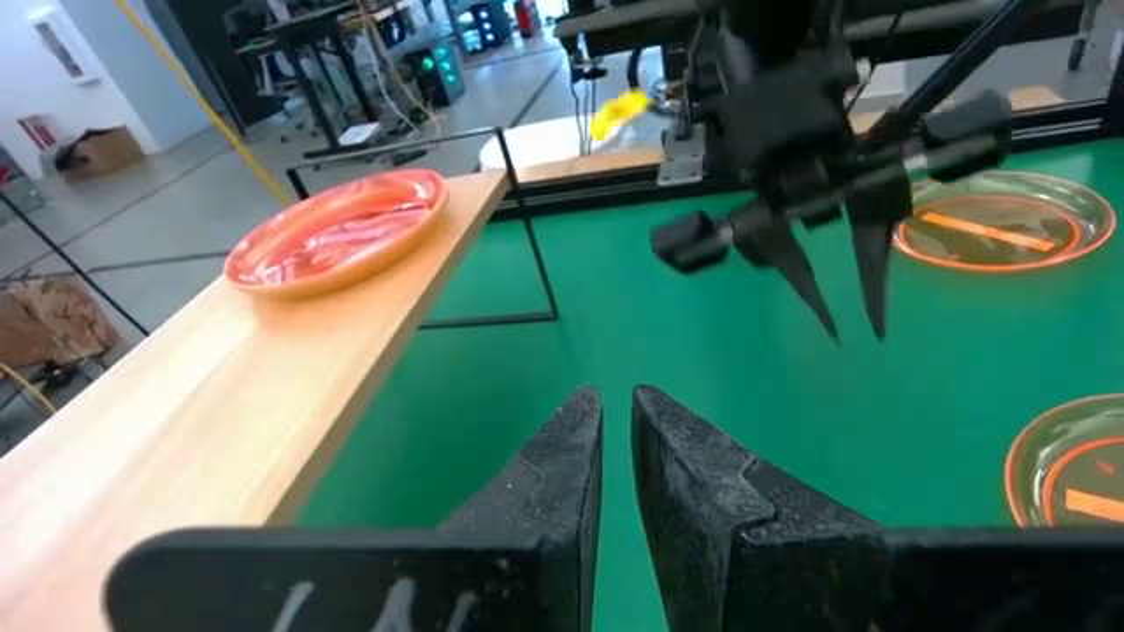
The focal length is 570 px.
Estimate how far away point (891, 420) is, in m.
0.36
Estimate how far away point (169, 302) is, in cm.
264.0
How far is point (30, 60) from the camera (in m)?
4.57
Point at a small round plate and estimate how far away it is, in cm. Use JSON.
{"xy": [345, 230], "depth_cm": 40.5}
